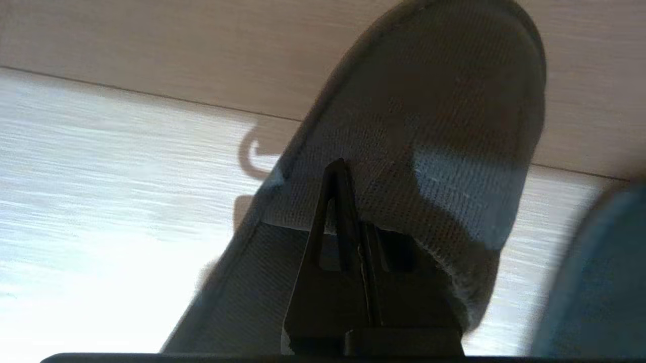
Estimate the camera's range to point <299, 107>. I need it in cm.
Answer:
19.0 centimeters
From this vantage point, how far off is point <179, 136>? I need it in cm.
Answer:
18.8 centimeters
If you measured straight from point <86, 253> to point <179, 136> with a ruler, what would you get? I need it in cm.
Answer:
8.5 centimeters
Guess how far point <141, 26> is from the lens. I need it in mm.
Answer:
188 millimeters
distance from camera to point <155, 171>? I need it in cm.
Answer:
18.7 centimeters
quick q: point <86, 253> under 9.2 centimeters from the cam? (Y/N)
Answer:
N
